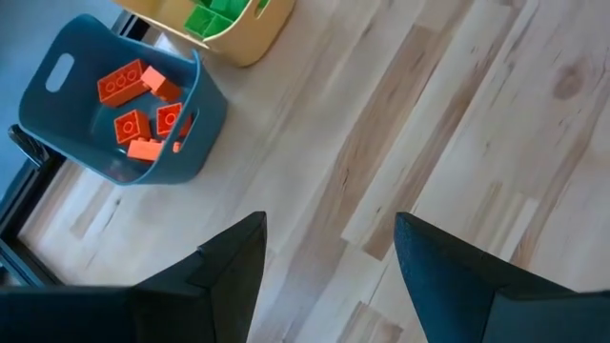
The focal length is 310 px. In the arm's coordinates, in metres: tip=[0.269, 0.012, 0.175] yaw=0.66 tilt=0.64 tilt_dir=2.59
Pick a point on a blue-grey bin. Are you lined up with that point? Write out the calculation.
Blue-grey bin: pixel (202, 131)
Spot straight below the gripper: (370, 243)
Gap right in the image ≈ -0.163 m
Gap up in the image ≈ 0.113 m
Image right, in the arm's axes = (cos(yaw), sin(yaw)) = (cos(0.66), sin(0.66)) = (0.790, 0.613)
Image up, in the arm's axes = (-sin(yaw), cos(yaw)) = (-0.613, 0.790)
Move = gap right × image right + gap up × image up = -0.163 × (0.790, 0.613) + 0.113 × (-0.613, 0.790) = (-0.198, -0.011) m
Target = tip + move = (0.269, 0.012) + (-0.198, -0.011) = (0.071, 0.001) m
Distance to move = √((-0.198)² + (-0.011)²) = 0.198 m
Lined up (within 0.02 m)? 0.198 ≥ 0.02, so no
